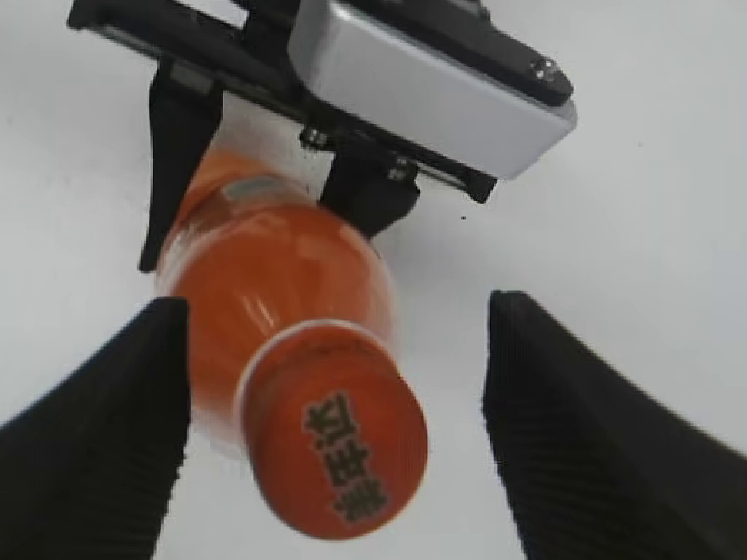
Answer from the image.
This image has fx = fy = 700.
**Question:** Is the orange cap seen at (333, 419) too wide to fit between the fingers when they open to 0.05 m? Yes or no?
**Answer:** no

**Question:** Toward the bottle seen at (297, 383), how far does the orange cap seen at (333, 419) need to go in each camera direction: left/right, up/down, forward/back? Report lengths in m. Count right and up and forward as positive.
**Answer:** -0.006, 0.005, 0.001

